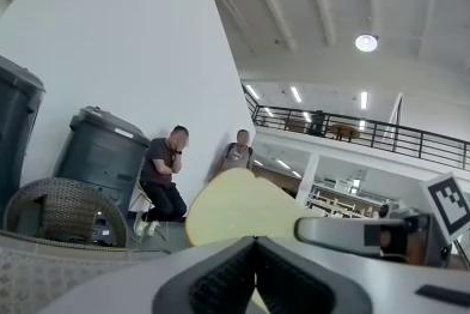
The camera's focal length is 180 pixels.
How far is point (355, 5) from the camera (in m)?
3.86
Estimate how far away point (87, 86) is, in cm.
132.9
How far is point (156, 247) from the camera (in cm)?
165.2
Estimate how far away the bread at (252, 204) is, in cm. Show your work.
True size ~ 10.7 cm
Edges: (190, 209), (294, 201)
Size in the image = sqrt((294 - 190)**2 + (209 - 201)**2) = 104 px
Depth = focal length * true size / size in the image = 180 * 10.7 / 104 = 18.5 cm
